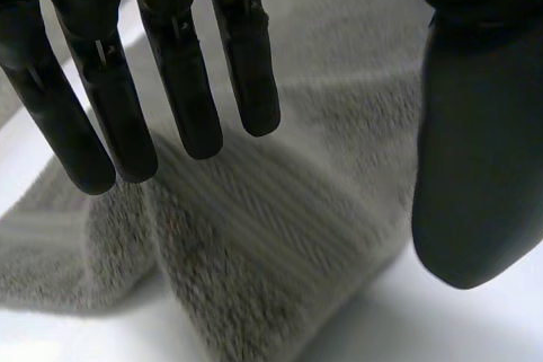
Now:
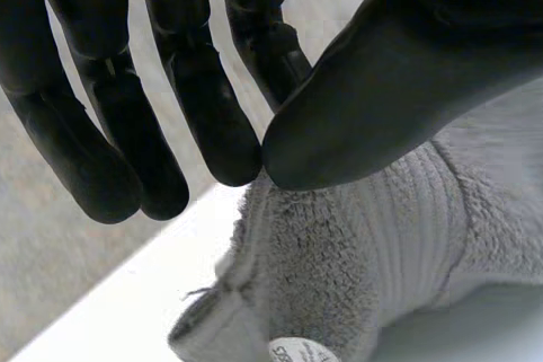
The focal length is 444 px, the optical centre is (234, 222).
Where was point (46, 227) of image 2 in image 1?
out of view
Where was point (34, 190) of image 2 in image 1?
out of view
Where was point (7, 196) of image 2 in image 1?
out of view
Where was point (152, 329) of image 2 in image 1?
out of view
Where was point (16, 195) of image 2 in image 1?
out of view
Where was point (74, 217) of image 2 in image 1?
out of view
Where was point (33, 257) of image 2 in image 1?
out of view
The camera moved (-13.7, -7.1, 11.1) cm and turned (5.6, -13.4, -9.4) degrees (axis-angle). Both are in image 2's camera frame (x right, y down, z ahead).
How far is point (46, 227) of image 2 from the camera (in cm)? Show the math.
In image 1: out of view, so can't triangulate
Estimated depth ≈ 56.5 cm
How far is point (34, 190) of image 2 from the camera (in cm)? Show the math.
In image 1: out of view, so can't triangulate
Estimated depth ≈ 54.9 cm
